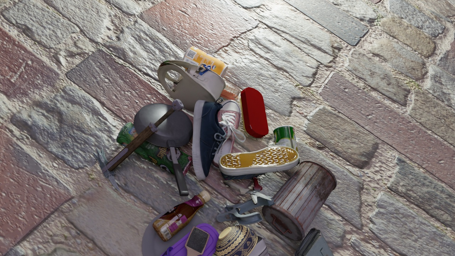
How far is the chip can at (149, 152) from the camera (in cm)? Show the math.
Edges: (119, 131), (189, 168)
True size parallel to the image plane ≈ 22.9 cm
Size in pixels = sqrt((189 - 119)^2 + (168 - 131)^2) = 79 px
Focal length ≈ 330 px
Depth = focal length * true size / size in pixels = 330 * 22.9 / 79 = 95.7 cm
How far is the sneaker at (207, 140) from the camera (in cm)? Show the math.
Edges: (208, 101), (204, 179)
True size parallel to the image plane ≈ 22.0 cm
Size in pixels = sqrt((208 - 204)^2 + (179 - 101)^2) = 78 px
Depth = focal length * true size / size in pixels = 330 * 22.0 / 78 = 93.1 cm
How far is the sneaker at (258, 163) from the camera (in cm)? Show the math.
Edges: (219, 169), (299, 155)
True size parallel to the image plane ≈ 23.3 cm
Size in pixels = sqrt((299 - 219)^2 + (169 - 155)^2) = 81 px
Depth = focal length * true size / size in pixels = 330 * 23.3 / 81 = 94.9 cm
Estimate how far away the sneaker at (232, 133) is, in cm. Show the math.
Edges: (223, 101), (217, 166)
True size parallel to the image plane ≈ 20.0 cm
Size in pixels = sqrt((223 - 217)^2 + (166 - 101)^2) = 65 px
Depth = focal length * true size / size in pixels = 330 * 20.0 / 65 = 101.5 cm
